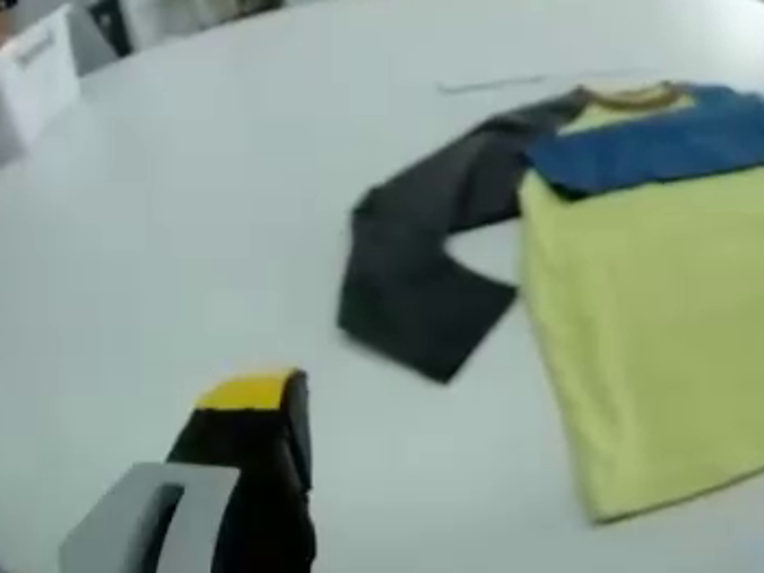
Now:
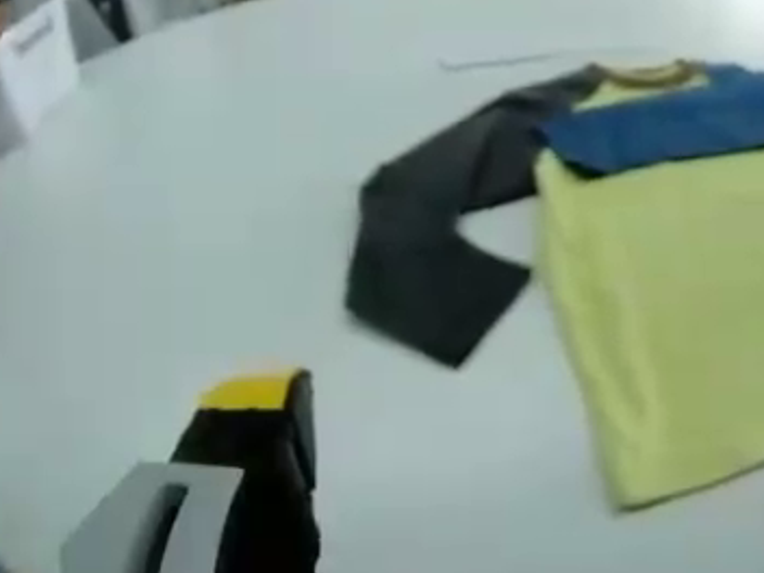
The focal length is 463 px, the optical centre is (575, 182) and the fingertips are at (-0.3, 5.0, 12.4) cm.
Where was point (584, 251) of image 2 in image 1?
[566, 273]
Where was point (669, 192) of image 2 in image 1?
[653, 212]
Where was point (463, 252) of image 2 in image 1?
[451, 272]
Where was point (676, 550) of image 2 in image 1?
[651, 561]
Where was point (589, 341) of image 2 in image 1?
[568, 362]
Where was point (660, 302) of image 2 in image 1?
[640, 322]
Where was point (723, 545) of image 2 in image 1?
[699, 557]
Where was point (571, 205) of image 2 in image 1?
[554, 226]
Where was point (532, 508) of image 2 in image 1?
[512, 521]
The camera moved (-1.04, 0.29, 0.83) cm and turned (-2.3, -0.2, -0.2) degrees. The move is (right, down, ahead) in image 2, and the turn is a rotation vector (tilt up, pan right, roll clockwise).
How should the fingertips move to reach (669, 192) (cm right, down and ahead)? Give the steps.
Same point in image 1: (653, 212)
Lens distortion: small
With the camera's turn undone = (653, 212) rotated by (2.3, 0.2, 0.2) degrees = (654, 194)
Shift in x = 654 - 669 = -15 px
Pixels from centre = 654 - 575 = 79 px
Depth = (focal length * move right - pixels from centre * move ahead) / shift = (463 * (-1.04) - 79 * 0.83) / (-15) = (-481.52 - 65.57) / (-15) = -547.09 / (-15) = 36.5 cm
Right of the camera: about 7.6 cm
Down from the camera: about 0.8 cm
Offset = (right, down, depth) - fingertips = (7.6, 0.8, 36.5) - (-0.3, 5.0, 12.4) = (7.9, -4.2, 24.1) cm
Between the fingers? no
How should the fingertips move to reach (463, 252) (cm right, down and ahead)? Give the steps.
Same point in image 1: (451, 272)
Lens distortion: too large to triangulate
Estimated depth: about 30.6 cm
Right of the camera: about -7.6 cm
Down from the camera: about 4.8 cm
Offset = (right, down, depth) - fingertips = (-7.6, 4.8, 30.6) - (-0.3, 5.0, 12.4) = (-7.3, -0.2, 18.2) cm
Between the fingers? no
